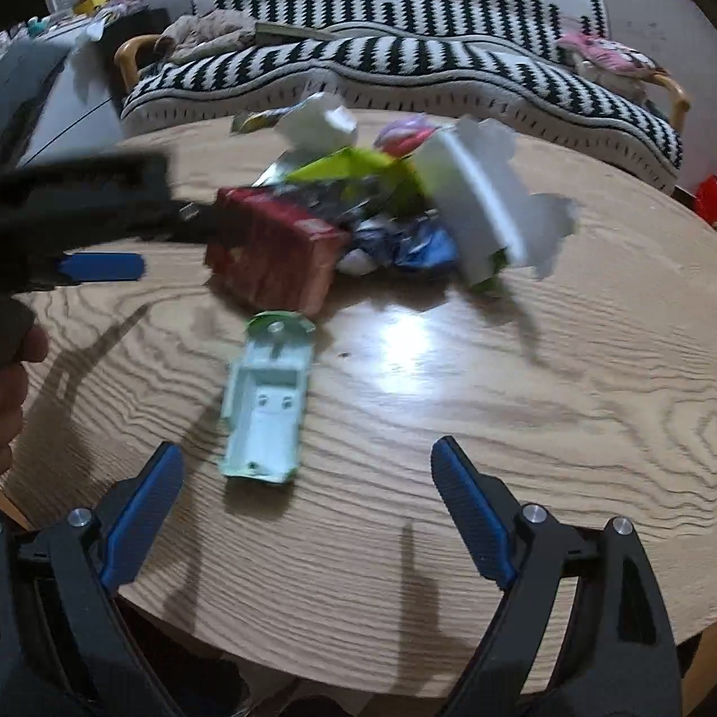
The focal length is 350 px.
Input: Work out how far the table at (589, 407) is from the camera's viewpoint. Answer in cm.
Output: 14.2 centimetres
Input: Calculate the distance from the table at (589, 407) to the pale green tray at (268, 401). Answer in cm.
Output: 17.4 centimetres
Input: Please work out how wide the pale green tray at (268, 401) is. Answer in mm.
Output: 35 millimetres
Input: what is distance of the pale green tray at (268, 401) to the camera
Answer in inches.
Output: 6.0 inches
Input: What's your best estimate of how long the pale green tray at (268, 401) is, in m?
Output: 0.074 metres
